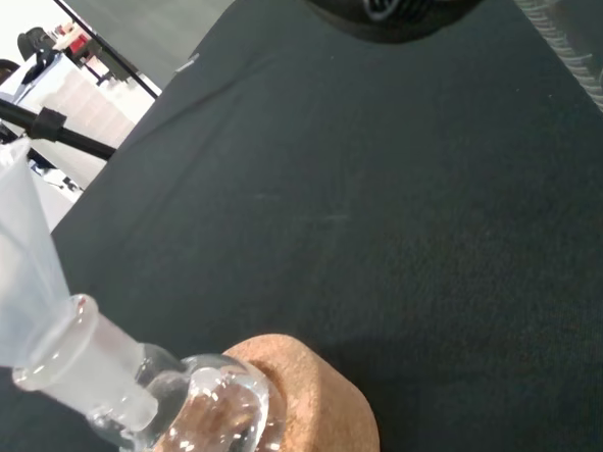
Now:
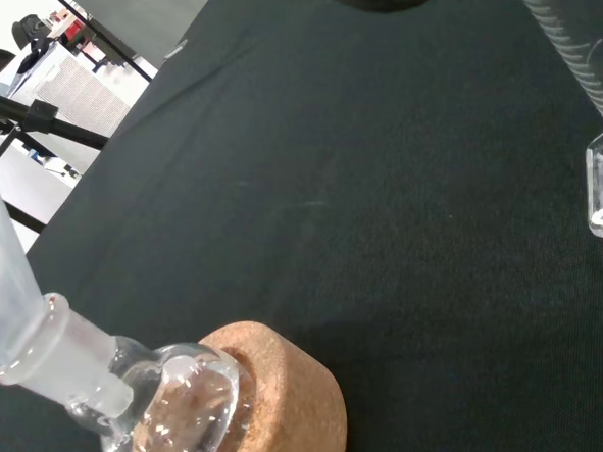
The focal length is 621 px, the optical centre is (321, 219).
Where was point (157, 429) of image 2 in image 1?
[181, 444]
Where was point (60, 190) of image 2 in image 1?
[59, 202]
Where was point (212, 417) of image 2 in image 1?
[237, 435]
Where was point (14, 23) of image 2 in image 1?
[20, 35]
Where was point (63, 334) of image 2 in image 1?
[91, 338]
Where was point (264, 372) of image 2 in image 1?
[296, 388]
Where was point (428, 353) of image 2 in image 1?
[468, 374]
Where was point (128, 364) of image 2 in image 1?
[153, 374]
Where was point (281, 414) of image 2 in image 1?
[315, 433]
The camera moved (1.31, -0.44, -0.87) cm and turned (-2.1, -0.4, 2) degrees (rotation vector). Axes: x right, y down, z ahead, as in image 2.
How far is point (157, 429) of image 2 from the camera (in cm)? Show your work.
In image 1: (181, 444)
Lens distortion: small
With the camera's turn undone = (181, 444) rotated by (2.1, 0.4, -2) degrees = (195, 423)
Disparity in x = 195 - 157 = 38 px
Pixels from centre = 195 - 321 = -126 px
Depth = (focal length * move right - pixels from centre * move ahead) / disparity = (621 * 1.31 - (-126) * (-0.87)) / 38 = (813.51 - 109.62) / 38 = 703.89 / 38 = 18.5 cm
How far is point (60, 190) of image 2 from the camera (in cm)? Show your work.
In image 1: (59, 202)
Lens distortion: small
With the camera's turn undone = (59, 202) rotated by (2.1, 0.4, -2) degrees = (63, 188)
Disparity in x = 63 - 60 = 3 px, too small to triangulate
Depth: about 336.6 cm
